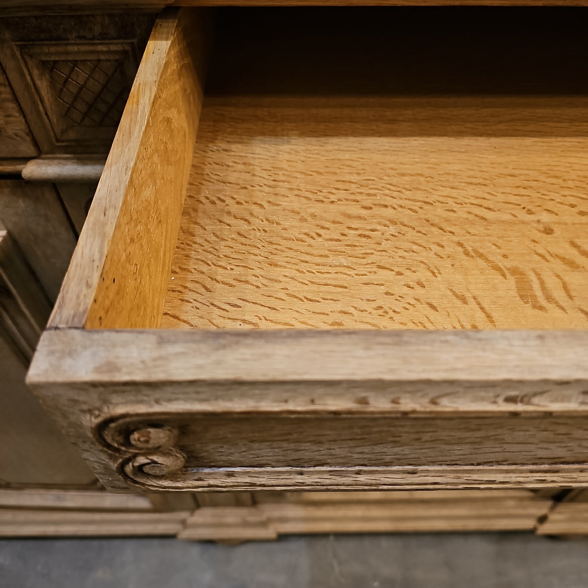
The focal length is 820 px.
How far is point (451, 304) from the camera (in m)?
0.903
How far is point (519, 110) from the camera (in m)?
1.104
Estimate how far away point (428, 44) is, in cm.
121.5
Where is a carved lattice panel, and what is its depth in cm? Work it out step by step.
Location: (81, 88)
Endpoints: (43, 43), (116, 130)
Apparent size = √((116 − 43)² + (130 − 43)²) = 114 px
Real size ≈ 14.0 cm
Depth = focal length × real size / apparent size = 820 × 14.0 / 114 = 100.7 cm
